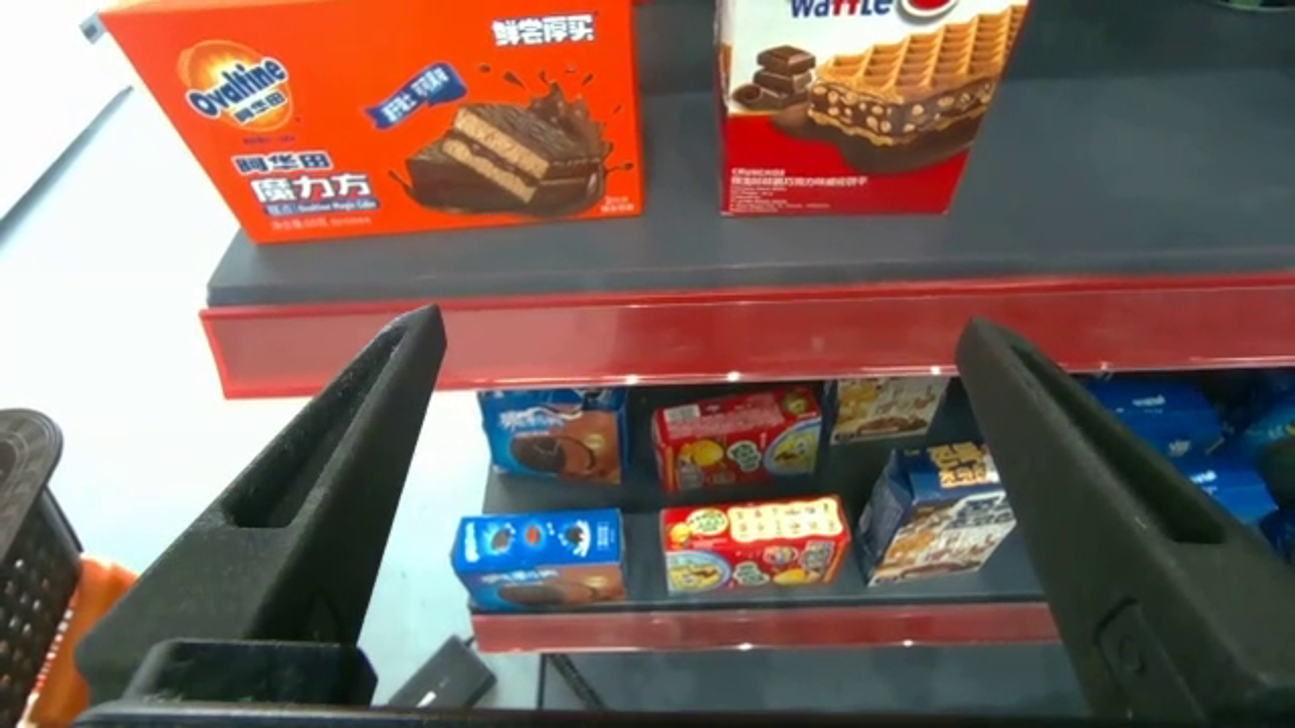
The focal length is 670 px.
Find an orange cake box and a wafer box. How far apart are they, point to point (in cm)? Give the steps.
Orange cake box: at (393, 114), depth ≈ 23.2 cm
Wafer box: at (856, 77), depth ≈ 22.7 cm
Difference in the image plane ≈ 15.9 cm
Depth difference = 23.2 - 22.7 = 0.5 cm
Distance = √(difference in the image plane² + depth difference²) = √(15.9² + 0.5²) = 15.9 cm
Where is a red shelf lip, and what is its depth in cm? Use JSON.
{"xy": [1008, 623], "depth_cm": 53.1}
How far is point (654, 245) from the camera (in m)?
0.26
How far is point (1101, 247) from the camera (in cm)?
26.1
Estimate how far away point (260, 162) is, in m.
0.25
